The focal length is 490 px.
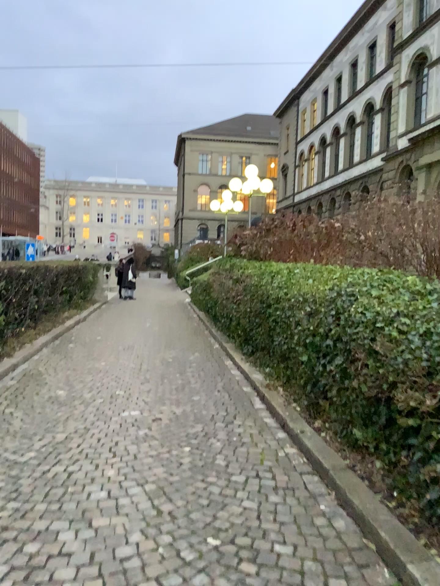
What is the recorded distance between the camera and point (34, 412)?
15.0 feet

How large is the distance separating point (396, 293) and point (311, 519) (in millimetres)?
1852

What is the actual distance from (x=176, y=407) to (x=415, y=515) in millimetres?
2539

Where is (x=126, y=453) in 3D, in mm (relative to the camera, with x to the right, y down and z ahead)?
(-686, 1229, 3574)

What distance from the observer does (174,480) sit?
3131mm

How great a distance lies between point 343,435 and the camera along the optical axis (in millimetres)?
3557

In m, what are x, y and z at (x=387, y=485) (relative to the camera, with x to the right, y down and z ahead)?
(0.99, 1.17, 2.87)

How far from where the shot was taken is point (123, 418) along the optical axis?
433cm

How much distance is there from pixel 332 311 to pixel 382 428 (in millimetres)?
1438

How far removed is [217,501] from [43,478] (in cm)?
116

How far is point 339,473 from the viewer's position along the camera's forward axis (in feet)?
10.4

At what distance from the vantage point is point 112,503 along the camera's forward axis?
9.28 ft

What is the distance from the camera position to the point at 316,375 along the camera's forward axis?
4301mm

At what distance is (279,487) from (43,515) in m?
1.41

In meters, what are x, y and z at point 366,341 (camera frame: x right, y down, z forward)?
(1.07, 0.39, 3.51)

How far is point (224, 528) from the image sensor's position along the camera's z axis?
259 cm

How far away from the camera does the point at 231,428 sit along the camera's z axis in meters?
4.14
